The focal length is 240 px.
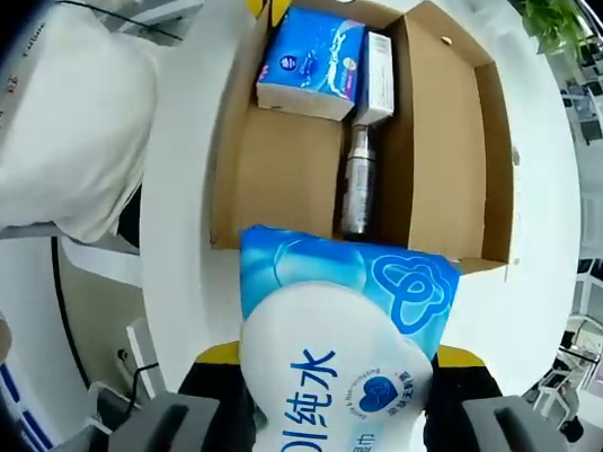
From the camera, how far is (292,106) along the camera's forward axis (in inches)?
9.22

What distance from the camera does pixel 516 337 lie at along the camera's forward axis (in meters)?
0.322

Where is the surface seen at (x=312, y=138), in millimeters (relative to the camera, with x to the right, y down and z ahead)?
(11, -99, 255)

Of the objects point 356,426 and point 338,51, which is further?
point 338,51

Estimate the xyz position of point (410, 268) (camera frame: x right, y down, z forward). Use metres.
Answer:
(0.043, 0.017, 0.085)

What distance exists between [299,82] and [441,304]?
21.2 cm

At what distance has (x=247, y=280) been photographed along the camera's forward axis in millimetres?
90

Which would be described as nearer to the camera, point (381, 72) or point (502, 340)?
point (381, 72)

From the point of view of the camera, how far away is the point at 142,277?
0.233 m

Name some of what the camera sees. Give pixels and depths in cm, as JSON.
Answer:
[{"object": "open shoe box", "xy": [449, 135], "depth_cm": 19.9}]

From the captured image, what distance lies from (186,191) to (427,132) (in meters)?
0.254

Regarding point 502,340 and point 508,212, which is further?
point 502,340

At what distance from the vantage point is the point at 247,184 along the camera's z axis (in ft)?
0.804

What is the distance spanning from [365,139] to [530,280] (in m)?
0.480

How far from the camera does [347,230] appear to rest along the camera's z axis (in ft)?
0.780

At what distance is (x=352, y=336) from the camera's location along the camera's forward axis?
6.9 cm

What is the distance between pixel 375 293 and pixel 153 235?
0.252 m

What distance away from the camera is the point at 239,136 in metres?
0.224
